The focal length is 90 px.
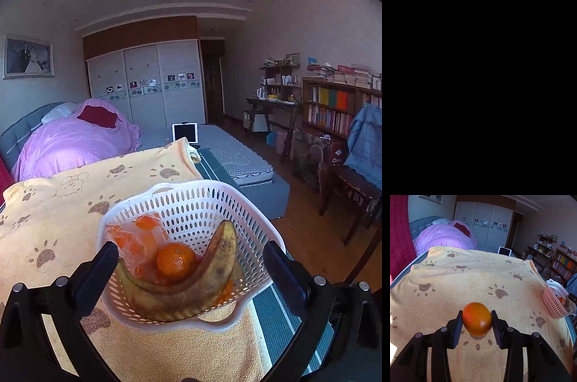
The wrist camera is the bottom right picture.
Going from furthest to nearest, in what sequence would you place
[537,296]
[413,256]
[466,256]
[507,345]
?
[413,256] > [466,256] > [537,296] > [507,345]

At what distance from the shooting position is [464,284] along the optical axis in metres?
0.27

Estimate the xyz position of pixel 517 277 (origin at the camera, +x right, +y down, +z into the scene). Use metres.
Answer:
(0.146, -0.046, 0.364)

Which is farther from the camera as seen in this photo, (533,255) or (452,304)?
(533,255)

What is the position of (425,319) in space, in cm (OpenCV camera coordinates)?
(-12.9, 6.9, 15.7)

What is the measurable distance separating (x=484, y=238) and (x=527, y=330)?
3.85 meters

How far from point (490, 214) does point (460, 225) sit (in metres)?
2.12

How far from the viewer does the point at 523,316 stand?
8.80 inches

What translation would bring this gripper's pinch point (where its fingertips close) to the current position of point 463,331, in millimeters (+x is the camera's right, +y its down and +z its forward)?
(-30, 51, 34)

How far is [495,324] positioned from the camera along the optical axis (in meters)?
0.09

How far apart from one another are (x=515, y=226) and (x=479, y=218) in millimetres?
2878

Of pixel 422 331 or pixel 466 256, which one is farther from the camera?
pixel 466 256

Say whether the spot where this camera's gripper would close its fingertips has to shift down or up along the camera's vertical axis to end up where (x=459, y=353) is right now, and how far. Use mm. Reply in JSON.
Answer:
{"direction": "down", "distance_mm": 82}

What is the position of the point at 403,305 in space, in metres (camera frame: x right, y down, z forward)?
(-0.211, 0.043, 0.160)

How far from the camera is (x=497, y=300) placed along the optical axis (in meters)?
0.25

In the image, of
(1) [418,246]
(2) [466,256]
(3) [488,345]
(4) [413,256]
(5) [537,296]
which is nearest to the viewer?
(3) [488,345]

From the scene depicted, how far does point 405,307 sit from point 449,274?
0.578ft

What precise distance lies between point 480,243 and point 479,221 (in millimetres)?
994

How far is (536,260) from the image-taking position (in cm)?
279.2

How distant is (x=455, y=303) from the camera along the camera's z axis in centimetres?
21.2

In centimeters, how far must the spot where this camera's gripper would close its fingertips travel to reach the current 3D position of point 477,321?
3.7

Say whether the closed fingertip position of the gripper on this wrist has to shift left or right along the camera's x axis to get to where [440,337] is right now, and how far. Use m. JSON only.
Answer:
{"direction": "left", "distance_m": 0.027}

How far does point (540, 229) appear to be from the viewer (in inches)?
90.97

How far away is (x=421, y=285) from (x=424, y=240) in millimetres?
1176

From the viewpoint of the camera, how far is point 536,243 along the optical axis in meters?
2.49

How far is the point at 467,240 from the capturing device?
108.7cm
